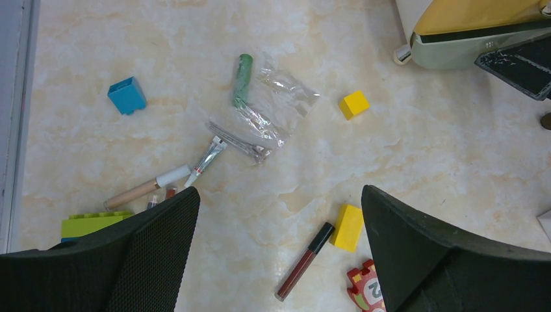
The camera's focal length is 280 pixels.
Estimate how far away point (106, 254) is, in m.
0.069
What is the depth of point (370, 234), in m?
0.135
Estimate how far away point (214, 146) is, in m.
0.344
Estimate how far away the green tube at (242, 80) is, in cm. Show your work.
Actual span ~ 7.1 cm
Edges: (238, 108), (246, 54)
Span in pixels = sqrt((246 - 238)**2 + (108 - 54)**2) = 55 px
Depth = focal length * actual span / span in pixels = 280 * 7.1 / 55 = 36.1 cm
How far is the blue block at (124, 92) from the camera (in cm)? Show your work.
Actual span ~ 4.2 cm
Edges: (119, 81), (133, 111)
Span in pixels = sqrt((133 - 119)**2 + (111 - 81)**2) = 33 px
Depth = focal length * actual span / span in pixels = 280 * 4.2 / 33 = 35.6 cm
